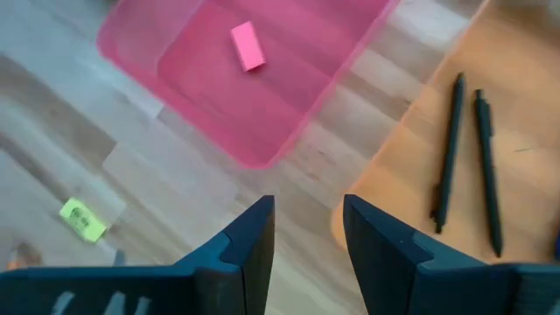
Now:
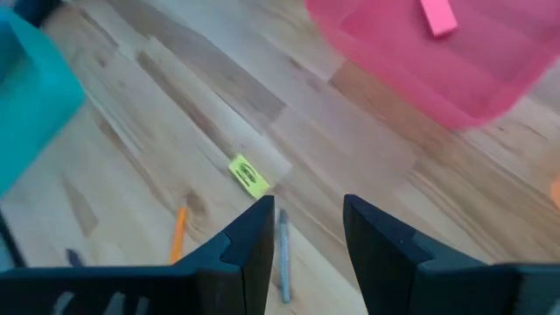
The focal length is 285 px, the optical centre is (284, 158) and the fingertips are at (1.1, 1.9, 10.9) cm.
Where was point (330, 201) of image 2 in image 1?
[166, 238]
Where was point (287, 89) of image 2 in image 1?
[116, 125]
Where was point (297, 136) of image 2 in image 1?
[130, 174]
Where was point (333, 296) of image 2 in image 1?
out of view
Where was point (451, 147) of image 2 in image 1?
[266, 177]
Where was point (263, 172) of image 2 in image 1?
[98, 214]
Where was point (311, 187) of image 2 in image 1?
[146, 225]
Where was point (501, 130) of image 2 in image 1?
[304, 159]
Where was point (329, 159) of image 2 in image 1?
[161, 196]
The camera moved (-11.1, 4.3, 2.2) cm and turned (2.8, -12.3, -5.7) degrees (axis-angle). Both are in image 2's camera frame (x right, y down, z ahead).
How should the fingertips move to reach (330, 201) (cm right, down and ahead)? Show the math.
Same point in image 1: (166, 238)
Lens distortion: small
With the camera's turn undone = (166, 238) rotated by (-2.8, 12.3, 5.7) degrees = (224, 239)
Shift in x = 224 - 330 = -106 px
Pixels from centre = 224 - 284 = -60 px
Depth = (focal length * move right - pixels from centre * move ahead) / shift = (285 * (-11.1) - (-60) * 2.2) / (-106) = (-3163.5 - (-132)) / (-106) = -3031.5 / (-106) = 28.6 cm
Right of the camera = (x - centre x) * depth / focal length = (330 - 284) * 28.6 / 285 = 4.6 cm
Down from the camera = (y - centre y) * depth / focal length = (201 - 158) * 28.6 / 285 = 4.3 cm
From the fingertips = (right, down, depth) - fingertips = (4.6, 4.3, 28.6) - (1.1, 1.9, 10.9) = (3.5, 2.4, 17.7) cm
Would closing now pinch that exact spot? no
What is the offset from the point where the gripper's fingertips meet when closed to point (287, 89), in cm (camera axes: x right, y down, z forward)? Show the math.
Same point in image 1: (116, 125)
Lens distortion: small
With the camera's turn undone = (116, 125) rotated by (-2.8, 12.3, 5.7) degrees = (194, 129)
Shift in x = 194 - 287 = -93 px
Pixels from centre = 194 - 284 = -90 px
Depth = (focal length * move right - pixels from centre * move ahead) / shift = (285 * (-11.1) - (-90) * 2.2) / (-93) = (-3163.5 - (-198)) / (-93) = -2965.5 / (-93) = 31.9 cm
Right of the camera = (x - centre x) * depth / focal length = (287 - 284) * 31.9 / 285 = 0.3 cm
Down from the camera = (y - centre y) * depth / focal length = (89 - 158) * 31.9 / 285 = -7.7 cm
From the fingertips = (right, down, depth) - fingertips = (0.3, -7.7, 31.9) - (1.1, 1.9, 10.9) = (-0.8, -9.6, 21.0) cm
Would closing now pinch that exact spot? no
